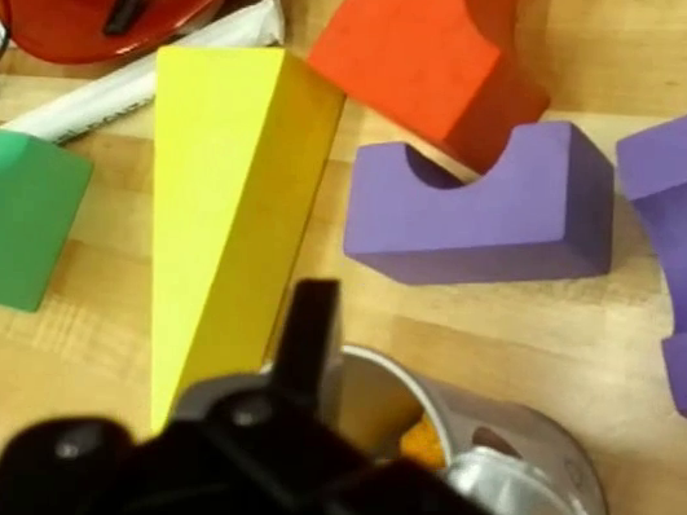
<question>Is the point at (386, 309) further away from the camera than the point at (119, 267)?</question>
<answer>No</answer>
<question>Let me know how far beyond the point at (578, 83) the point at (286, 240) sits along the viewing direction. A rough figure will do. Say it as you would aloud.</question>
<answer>Five centimetres</answer>
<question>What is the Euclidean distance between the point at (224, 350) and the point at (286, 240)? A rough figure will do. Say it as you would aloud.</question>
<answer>Five centimetres</answer>
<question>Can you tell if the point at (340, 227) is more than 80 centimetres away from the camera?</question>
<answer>No</answer>
